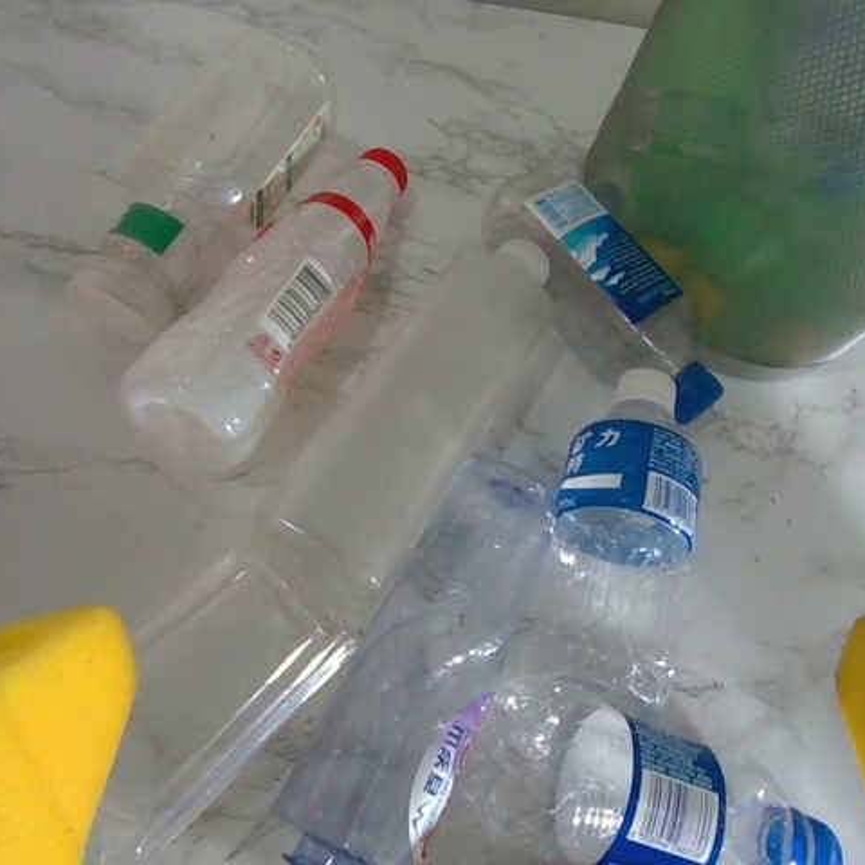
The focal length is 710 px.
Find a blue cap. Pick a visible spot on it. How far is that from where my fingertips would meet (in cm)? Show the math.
Where the fingertips would meet: at (485, 649), depth: about 9.5 cm
Blue cap: at (795, 838), depth: about 28.4 cm
Ahead = object depth - fingertip depth = 28.4 - 9.5 = 18.9 cm
Right of the fingertips: about 12.8 cm
Down from the fingertips: about 13.7 cm
Straight-line distance = sqrt(ahead^2 + right^2 + down^2) = sqrt(18.9^2 + 12.8^2 + 13.7^2) = 26.6 cm
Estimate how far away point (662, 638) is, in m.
0.341
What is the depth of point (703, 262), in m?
0.368
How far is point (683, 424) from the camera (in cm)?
38.1
